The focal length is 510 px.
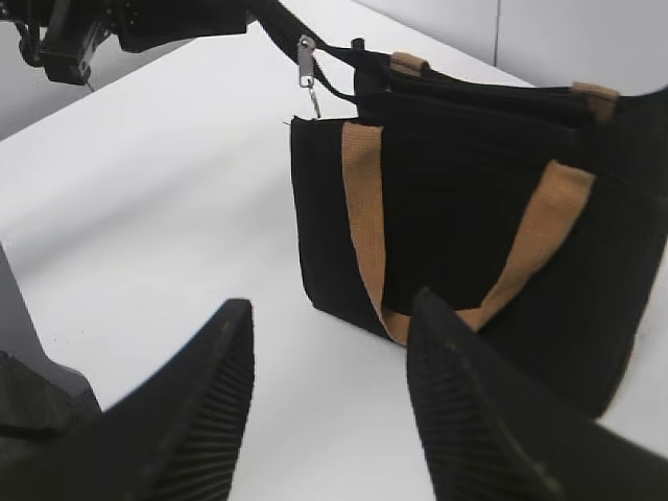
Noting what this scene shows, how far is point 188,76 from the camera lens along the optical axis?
2.417 feet

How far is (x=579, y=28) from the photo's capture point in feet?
1.701

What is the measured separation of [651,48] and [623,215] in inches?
12.24

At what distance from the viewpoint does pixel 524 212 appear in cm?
27.9

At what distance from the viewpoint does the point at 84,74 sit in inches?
11.06

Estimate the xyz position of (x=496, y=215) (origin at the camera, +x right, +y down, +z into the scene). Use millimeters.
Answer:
(90, -9, 289)

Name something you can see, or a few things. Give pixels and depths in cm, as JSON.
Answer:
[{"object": "bag", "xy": [330, 240], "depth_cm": 37.1}]

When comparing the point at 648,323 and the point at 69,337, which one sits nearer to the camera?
the point at 648,323

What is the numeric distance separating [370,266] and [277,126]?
31.2cm

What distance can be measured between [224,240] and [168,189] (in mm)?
124

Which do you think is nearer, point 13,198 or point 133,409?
point 133,409

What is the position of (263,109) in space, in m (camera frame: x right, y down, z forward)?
(-0.090, -0.152, 0.635)

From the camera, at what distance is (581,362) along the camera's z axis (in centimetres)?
28.9

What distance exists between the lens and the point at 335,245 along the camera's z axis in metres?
0.369

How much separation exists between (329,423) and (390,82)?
0.771 ft

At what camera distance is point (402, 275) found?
0.339m

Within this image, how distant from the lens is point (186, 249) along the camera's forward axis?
51.4cm

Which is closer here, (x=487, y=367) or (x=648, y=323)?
(x=487, y=367)
